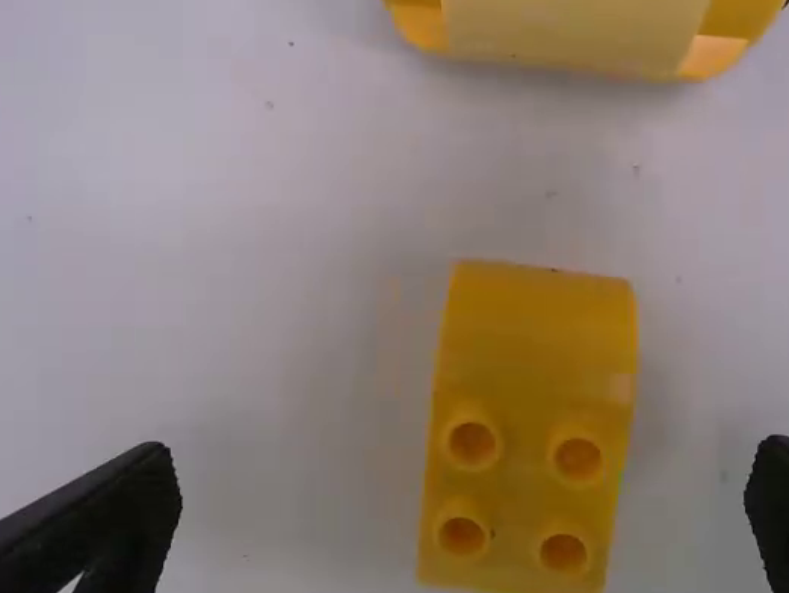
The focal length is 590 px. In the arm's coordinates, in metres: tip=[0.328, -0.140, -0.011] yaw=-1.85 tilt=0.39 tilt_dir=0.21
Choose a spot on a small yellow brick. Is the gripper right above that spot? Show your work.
Small yellow brick: at (528, 391)
Going straight down, the gripper lands at: (464, 472)
Offset right in the image: about 0.010 m
Offset up in the image: about 0.014 m
Image right, in the arm's axes = (cos(yaw), sin(yaw)) = (cos(-1.85), sin(-1.85)) = (-0.276, -0.961)
Image up, in the arm's axes = (-sin(yaw), cos(yaw)) = (0.961, -0.276)
Move = offset right * image right + offset up * image up = 0.010 * (-0.276, -0.961) + 0.014 * (0.961, -0.276) = (0.011, -0.013) m
New position = tip + move = (0.328, -0.140) + (0.011, -0.013) = (0.339, -0.153) m
Length of the move = sqrt(0.011^2 + (-0.013)^2) = 0.017 m
Lined up (within 0.02 m)? 0.017 < 0.02, so yes
